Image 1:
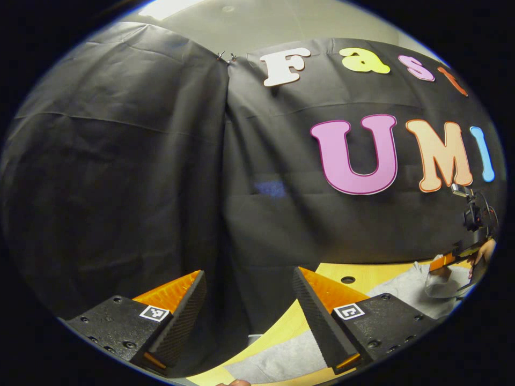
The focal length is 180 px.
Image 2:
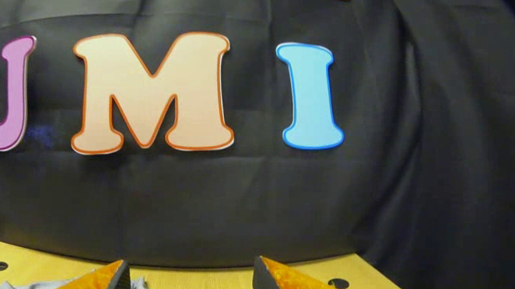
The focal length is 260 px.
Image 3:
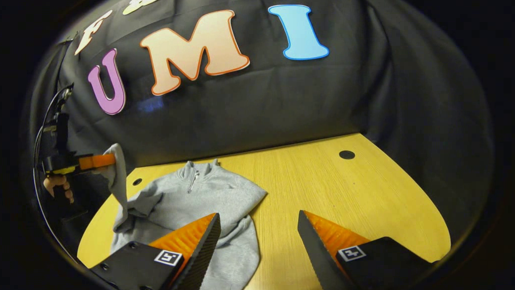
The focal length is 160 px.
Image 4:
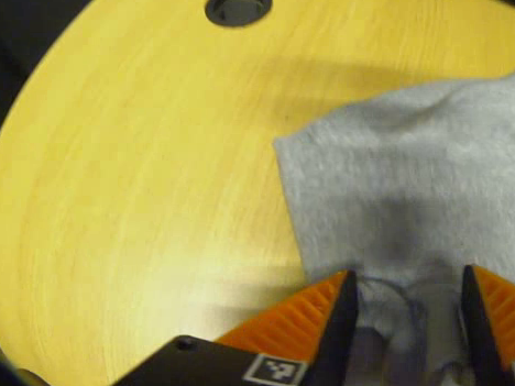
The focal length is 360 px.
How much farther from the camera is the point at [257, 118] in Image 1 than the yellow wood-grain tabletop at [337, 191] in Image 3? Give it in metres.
0.341
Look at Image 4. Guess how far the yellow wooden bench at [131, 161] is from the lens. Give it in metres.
0.220
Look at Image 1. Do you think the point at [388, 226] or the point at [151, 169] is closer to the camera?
point at [151, 169]
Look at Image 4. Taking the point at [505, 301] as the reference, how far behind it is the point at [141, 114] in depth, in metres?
0.127
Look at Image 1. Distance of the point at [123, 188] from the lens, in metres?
0.302
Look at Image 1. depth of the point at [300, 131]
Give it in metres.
0.629
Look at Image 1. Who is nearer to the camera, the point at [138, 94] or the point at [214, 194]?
point at [138, 94]
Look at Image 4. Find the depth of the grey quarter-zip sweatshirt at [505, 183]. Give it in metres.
0.181
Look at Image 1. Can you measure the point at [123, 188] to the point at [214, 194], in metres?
0.342
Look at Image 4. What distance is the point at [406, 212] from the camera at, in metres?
0.185
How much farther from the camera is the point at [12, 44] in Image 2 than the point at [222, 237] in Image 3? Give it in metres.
0.051
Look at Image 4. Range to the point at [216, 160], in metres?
0.217
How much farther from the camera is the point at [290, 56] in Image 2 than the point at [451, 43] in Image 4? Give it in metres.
0.387
